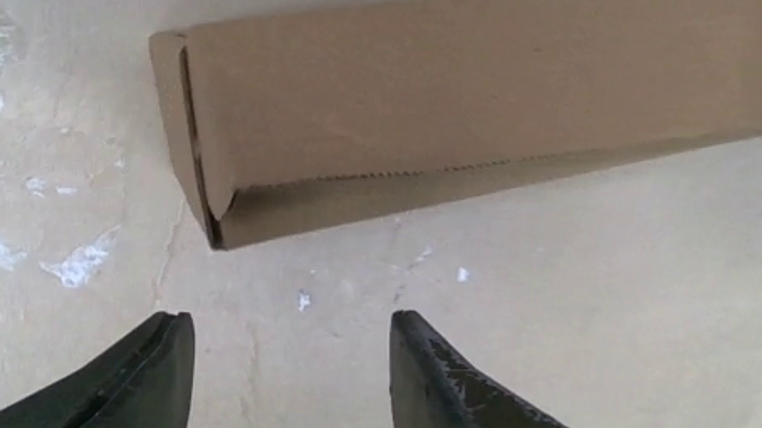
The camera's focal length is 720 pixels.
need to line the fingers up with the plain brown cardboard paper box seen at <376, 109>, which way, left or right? right
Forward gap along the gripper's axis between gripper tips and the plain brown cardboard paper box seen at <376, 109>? approx. 1.8 inches
